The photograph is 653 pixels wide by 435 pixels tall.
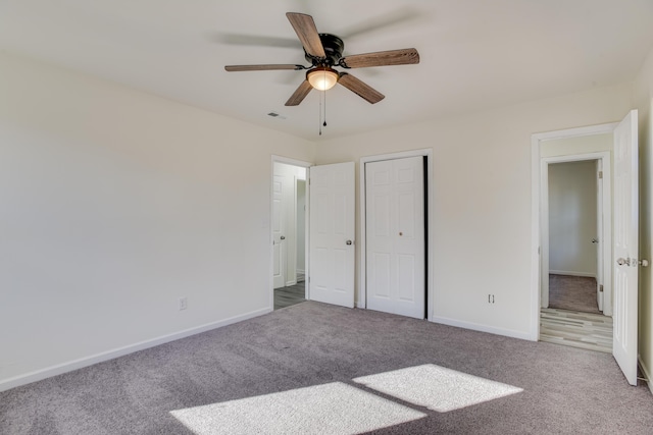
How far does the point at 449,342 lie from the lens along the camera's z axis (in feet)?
10.9

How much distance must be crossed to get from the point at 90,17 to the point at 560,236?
8.24 metres

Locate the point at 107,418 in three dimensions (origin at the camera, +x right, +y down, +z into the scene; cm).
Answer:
(-139, 128, 208)

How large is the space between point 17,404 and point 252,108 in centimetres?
313

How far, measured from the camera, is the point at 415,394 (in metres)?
2.33

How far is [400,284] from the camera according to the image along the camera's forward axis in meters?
4.27

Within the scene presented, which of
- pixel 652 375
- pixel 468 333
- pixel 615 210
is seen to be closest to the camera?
pixel 652 375

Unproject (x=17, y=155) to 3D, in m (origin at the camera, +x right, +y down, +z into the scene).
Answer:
(-2.34, -0.47, 2.48)

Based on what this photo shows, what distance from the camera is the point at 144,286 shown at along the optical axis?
3178mm

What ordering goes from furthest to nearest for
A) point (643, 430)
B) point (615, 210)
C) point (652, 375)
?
point (615, 210)
point (652, 375)
point (643, 430)

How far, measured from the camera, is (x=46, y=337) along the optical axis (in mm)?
2598

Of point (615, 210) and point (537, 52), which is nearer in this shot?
point (537, 52)

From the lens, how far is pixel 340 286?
4.75 metres

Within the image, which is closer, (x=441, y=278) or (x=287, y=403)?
(x=287, y=403)

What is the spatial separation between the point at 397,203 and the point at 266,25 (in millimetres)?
2773

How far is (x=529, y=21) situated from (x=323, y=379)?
9.34 ft

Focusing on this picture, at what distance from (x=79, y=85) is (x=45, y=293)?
1746 millimetres

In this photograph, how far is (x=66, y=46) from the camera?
2350mm

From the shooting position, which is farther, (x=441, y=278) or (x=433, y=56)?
(x=441, y=278)

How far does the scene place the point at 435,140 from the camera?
4016mm

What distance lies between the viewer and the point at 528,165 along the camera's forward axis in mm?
3408

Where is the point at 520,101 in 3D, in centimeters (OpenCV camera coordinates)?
(202, -121, 340)

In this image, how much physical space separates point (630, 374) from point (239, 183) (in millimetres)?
4035
